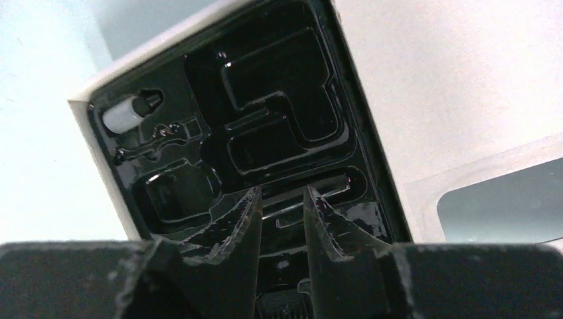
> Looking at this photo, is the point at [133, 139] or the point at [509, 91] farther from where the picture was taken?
The point at [133, 139].
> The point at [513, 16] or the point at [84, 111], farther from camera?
The point at [84, 111].
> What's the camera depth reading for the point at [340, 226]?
92 millimetres.
